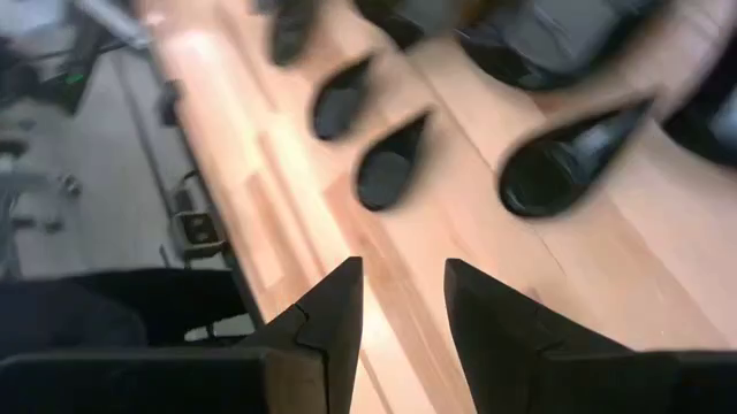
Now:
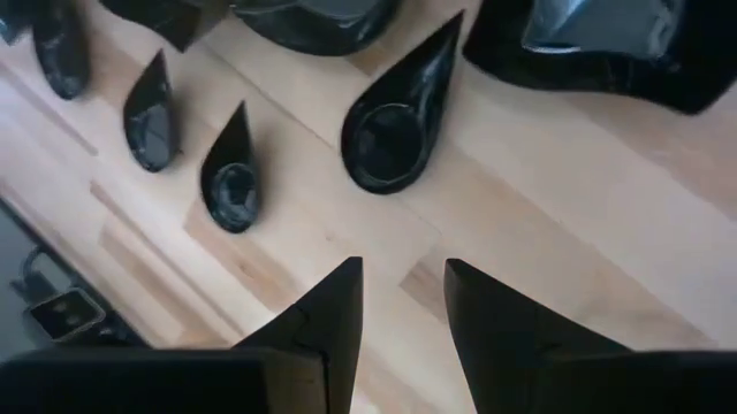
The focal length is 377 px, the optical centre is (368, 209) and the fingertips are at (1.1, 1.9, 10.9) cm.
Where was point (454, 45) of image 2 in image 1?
[638, 117]
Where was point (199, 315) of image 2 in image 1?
[302, 268]
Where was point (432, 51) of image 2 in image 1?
[611, 116]
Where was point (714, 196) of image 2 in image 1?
out of view
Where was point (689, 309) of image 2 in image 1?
out of view
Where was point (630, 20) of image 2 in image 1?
out of view
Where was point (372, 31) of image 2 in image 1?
[566, 80]
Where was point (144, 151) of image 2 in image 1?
[322, 121]
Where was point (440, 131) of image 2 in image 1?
[595, 181]
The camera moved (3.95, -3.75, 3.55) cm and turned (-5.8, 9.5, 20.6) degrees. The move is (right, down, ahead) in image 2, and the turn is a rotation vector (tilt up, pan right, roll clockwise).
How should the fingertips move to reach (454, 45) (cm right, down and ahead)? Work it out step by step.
In image 1: (638, 117)
Lens distortion: small
With the camera's turn undone = (638, 117) rotated by (5.8, -9.5, -20.6) degrees = (511, 11)
Parallax in x = 511 - 454 = 57 px
Pixels from centre = 511 - 368 = 143 px
Depth = (focal length * move right - pixels from centre * move ahead) / parallax = (377 * 3.95 - 143 * 3.55) / 57 = (1489.15 - 507.65) / 57 = 981.5 / 57 = 17.2 cm
Right of the camera = (x - centre x) * depth / focal length = (454 - 368) * 17.2 / 377 = 3.9 cm
Down from the camera = (y - centre y) * depth / focal length = (45 - 209) * 17.2 / 377 = -7.5 cm
From the fingertips = (right, down, depth) - fingertips = (3.9, -7.5, 17.2) - (1.1, 1.9, 10.9) = (2.8, -9.4, 6.3) cm
If I closed now, would that point be between the fingertips? no
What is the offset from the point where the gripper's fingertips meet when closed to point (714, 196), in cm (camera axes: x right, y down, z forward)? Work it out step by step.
In image 1: out of view, so can't triangulate
Estimated depth ~ 15.6 cm
Right of the camera ~ 14.5 cm
Down from the camera ~ -0.5 cm
From the fingertips = (right, down, depth) - fingertips = (14.5, -0.5, 15.6) - (1.1, 1.9, 10.9) = (13.4, -2.4, 4.7) cm
If I closed now, would that point be between the fingertips? no
